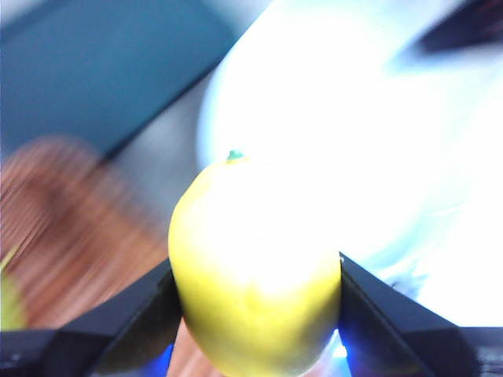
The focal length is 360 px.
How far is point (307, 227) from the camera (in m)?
0.10
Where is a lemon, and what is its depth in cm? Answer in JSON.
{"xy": [255, 271], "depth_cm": 9.4}
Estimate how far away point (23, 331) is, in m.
0.06
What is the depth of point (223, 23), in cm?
38.9
